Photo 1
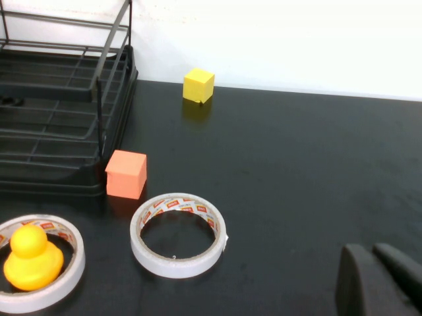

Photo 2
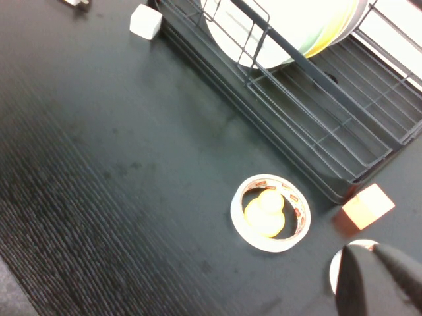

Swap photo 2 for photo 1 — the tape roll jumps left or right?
left
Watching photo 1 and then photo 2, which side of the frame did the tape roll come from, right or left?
left
